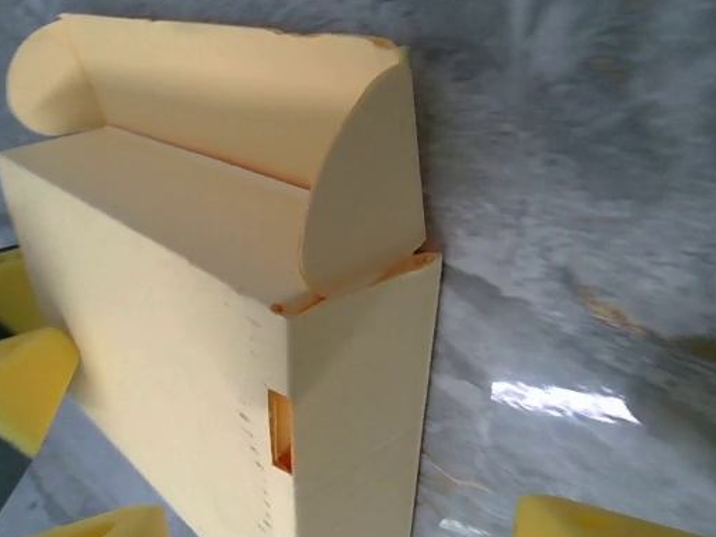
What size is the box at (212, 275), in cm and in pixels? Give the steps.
True span ≈ 14.4 cm
Edge pixels: (192, 528), (232, 27)
Span in the image = √((232 - 192)² + (528 - 27)²) = 503 px
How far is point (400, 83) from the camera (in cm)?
9.7
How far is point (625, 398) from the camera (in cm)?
9.9
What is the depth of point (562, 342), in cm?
10.4
